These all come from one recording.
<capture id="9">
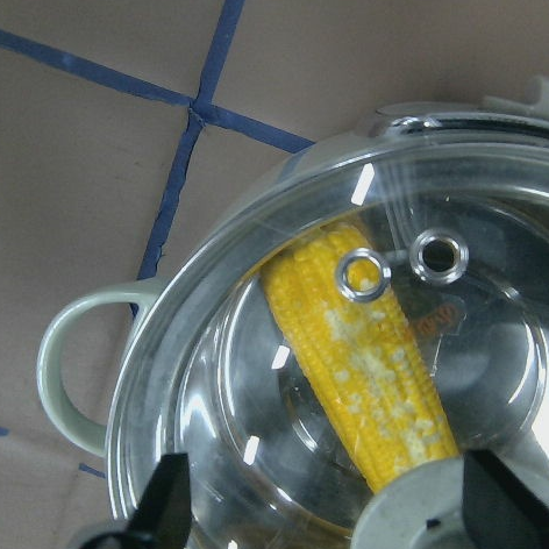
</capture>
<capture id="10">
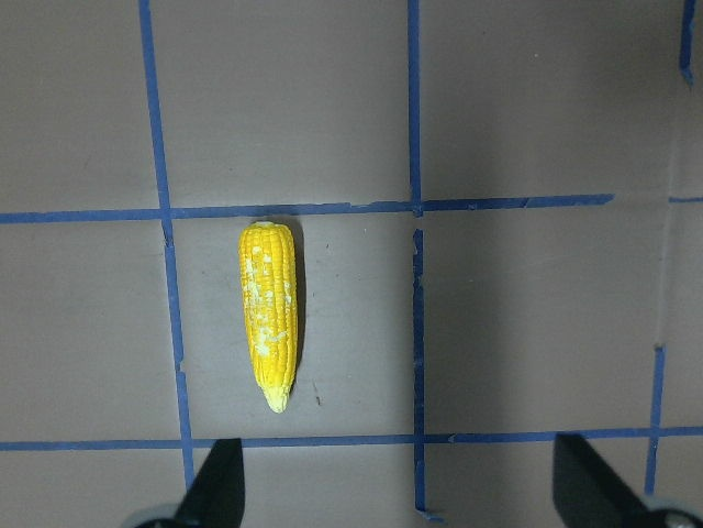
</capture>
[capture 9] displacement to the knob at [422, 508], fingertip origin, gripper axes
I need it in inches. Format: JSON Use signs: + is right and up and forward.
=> {"right_in": 1.0, "up_in": -0.2, "forward_in": -0.5}
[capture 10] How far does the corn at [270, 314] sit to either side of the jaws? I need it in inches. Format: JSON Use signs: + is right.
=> {"right_in": -3.5}
